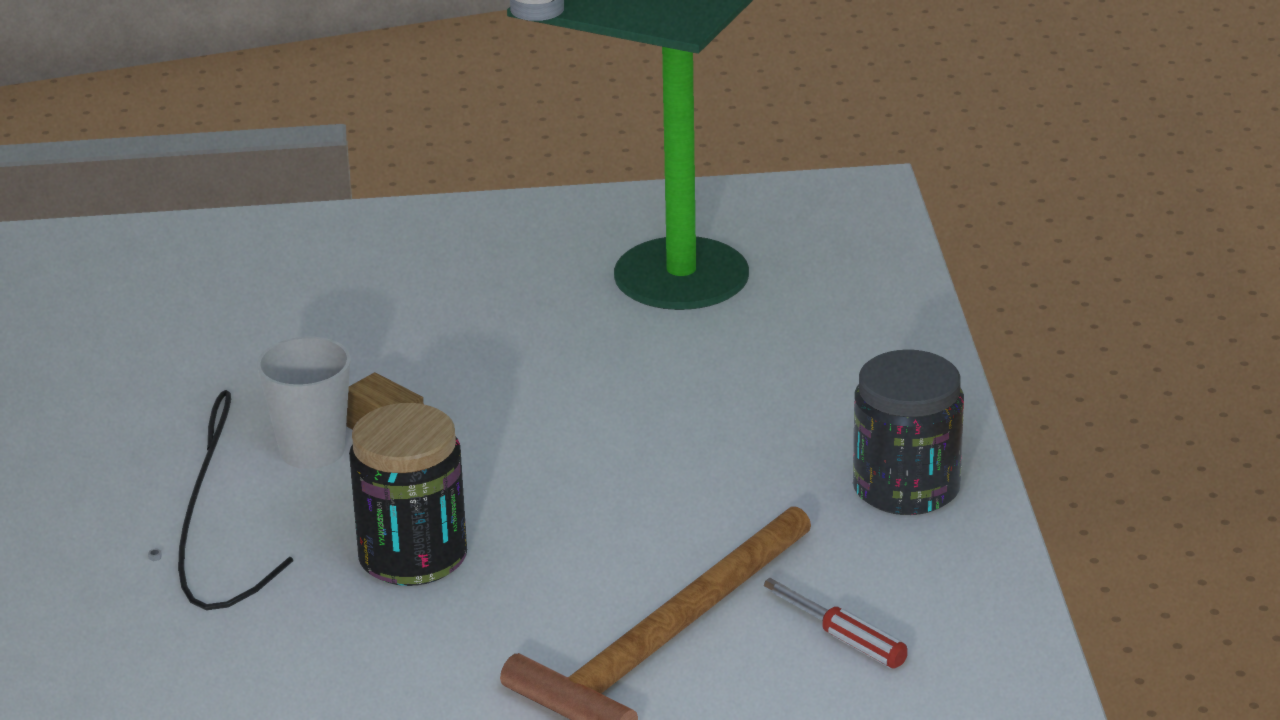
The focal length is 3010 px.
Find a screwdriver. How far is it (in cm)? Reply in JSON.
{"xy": [848, 628], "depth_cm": 226.6}
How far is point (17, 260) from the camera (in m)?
2.800
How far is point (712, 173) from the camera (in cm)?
433.3
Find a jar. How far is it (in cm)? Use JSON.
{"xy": [408, 494], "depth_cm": 230.3}
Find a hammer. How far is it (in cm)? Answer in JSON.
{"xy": [649, 632], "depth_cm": 226.0}
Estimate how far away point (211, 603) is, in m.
2.335
